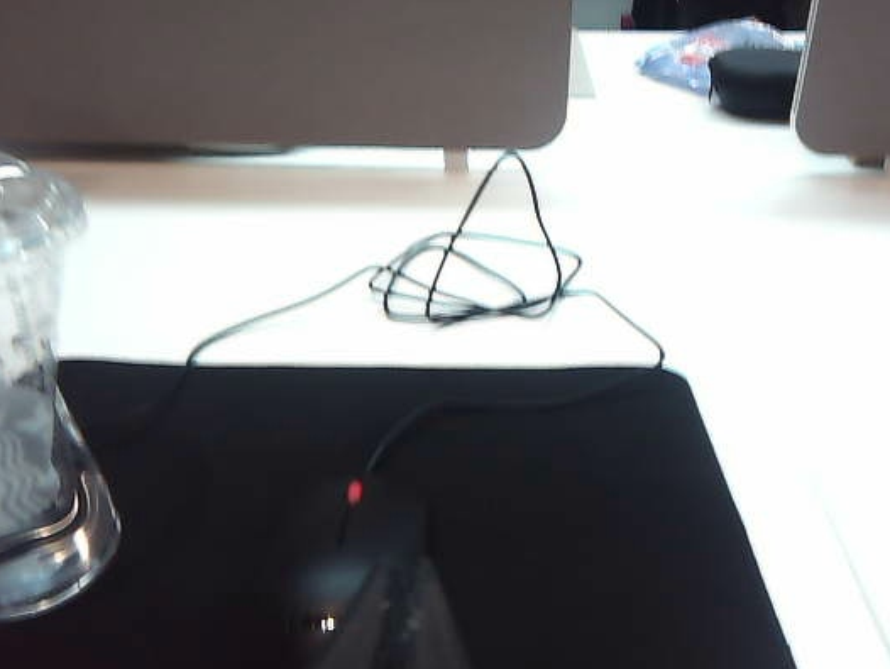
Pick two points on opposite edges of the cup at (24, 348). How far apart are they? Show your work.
Real span: about 16.2 cm
Endpoints: (24, 163), (24, 617)
Span in pixels = 617 - 163 = 454 px
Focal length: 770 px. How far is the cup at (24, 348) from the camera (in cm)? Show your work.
Depth = focal length * real span / span in pixels = 770 * 16.2 / 454 = 27.5 cm
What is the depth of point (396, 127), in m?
0.698
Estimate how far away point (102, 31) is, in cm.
66.8
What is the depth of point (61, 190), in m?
0.258
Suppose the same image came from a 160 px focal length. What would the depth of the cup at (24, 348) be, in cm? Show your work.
Depth = focal length * real span / span in pixels = 160 * 16.2 / 454 = 5.7 cm
